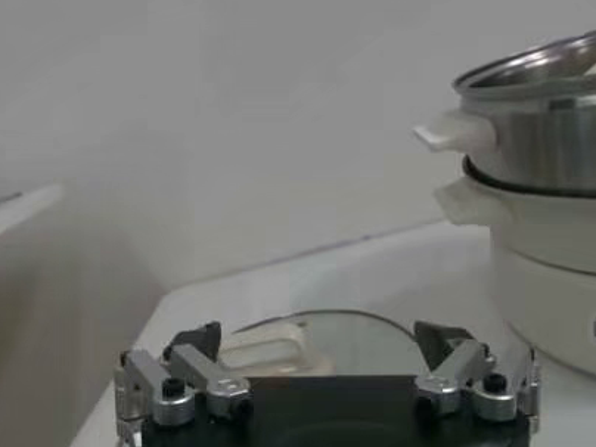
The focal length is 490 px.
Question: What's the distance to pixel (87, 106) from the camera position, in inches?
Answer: 26.7

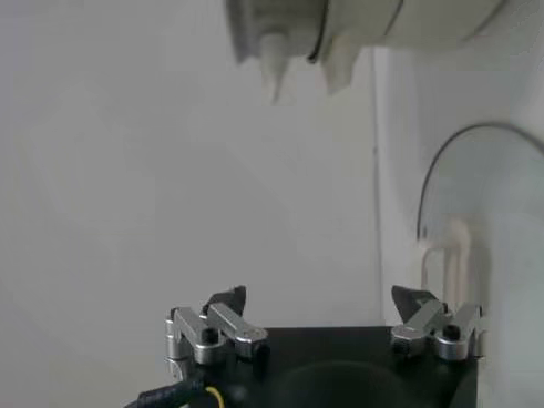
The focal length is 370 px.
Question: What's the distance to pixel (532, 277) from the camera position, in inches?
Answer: 10.4

